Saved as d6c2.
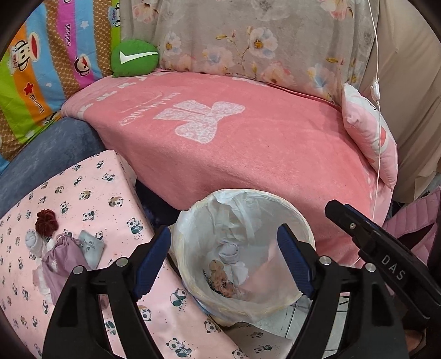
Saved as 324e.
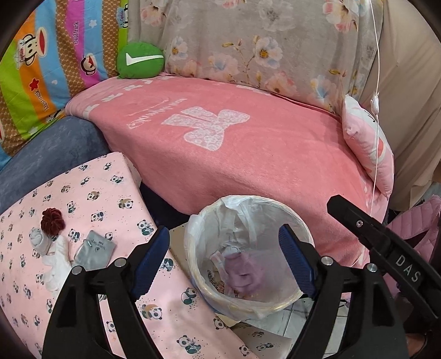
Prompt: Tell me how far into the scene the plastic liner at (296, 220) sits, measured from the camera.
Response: The range from the camera to the plastic liner at (296, 220) is 13.2 inches.

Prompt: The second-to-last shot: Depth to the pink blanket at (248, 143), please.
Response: From the lens, the pink blanket at (248, 143) is about 16.2 inches away.

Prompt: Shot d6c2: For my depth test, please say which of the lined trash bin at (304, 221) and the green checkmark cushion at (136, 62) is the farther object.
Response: Of the lined trash bin at (304, 221) and the green checkmark cushion at (136, 62), the more remote from the camera is the green checkmark cushion.

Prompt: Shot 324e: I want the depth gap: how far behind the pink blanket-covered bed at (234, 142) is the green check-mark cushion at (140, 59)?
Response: Taking the pink blanket-covered bed at (234, 142) as the reference, the green check-mark cushion at (140, 59) is farther away by 15.2 inches.

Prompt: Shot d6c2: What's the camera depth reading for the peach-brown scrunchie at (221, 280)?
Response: From the lens, the peach-brown scrunchie at (221, 280) is about 16.0 inches away.

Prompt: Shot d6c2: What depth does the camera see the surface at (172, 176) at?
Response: The camera sees the surface at (172, 176) at a depth of 17.6 inches.

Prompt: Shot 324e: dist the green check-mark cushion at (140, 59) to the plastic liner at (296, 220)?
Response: Going straight from the green check-mark cushion at (140, 59) to the plastic liner at (296, 220) covers 48.4 inches.

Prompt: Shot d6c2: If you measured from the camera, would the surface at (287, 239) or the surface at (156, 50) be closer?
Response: The nearer to the camera, of the surface at (287, 239) and the surface at (156, 50), is the surface at (287, 239).

